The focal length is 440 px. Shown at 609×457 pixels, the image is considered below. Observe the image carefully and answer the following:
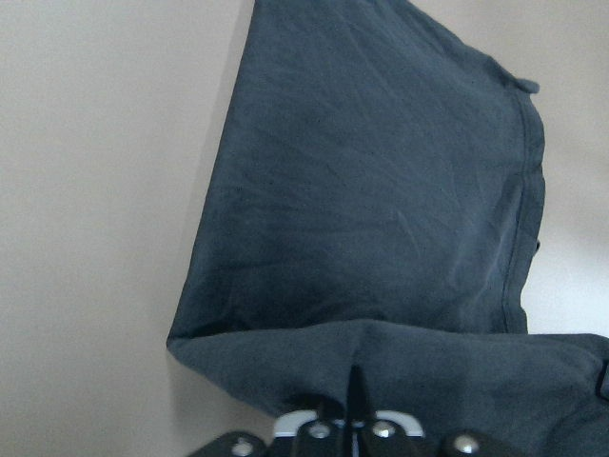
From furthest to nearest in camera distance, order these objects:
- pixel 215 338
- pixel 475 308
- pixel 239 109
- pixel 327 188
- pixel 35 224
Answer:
pixel 475 308 > pixel 327 188 > pixel 239 109 > pixel 35 224 > pixel 215 338

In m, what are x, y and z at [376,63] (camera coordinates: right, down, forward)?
(0.064, -0.150, 0.397)

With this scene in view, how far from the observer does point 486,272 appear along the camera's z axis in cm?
42.5

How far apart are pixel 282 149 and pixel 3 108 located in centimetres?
16.8

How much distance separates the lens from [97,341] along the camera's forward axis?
222 millimetres

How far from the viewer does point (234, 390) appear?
0.561 feet

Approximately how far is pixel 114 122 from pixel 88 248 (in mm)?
75

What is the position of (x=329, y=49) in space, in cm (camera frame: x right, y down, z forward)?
(2.1, -15.0, 36.6)

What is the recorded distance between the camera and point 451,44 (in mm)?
472

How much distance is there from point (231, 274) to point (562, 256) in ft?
1.356

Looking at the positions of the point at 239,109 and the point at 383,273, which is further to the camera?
the point at 383,273

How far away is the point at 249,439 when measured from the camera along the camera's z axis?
10.8 cm

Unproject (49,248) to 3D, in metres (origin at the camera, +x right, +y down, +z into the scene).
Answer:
(-0.127, 0.009, 0.220)

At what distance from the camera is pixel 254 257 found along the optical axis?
0.935 ft

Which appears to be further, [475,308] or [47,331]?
[475,308]

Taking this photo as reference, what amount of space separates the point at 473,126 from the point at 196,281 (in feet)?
1.147

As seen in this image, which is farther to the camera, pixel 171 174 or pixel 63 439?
pixel 171 174

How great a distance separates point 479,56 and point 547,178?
168 millimetres

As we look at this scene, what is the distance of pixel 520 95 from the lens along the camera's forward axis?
0.517 m

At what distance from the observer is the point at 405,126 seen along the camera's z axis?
40.3cm

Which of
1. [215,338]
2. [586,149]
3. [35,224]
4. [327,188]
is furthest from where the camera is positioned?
[586,149]

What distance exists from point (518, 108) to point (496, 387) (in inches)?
15.87

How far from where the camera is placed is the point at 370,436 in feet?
0.366
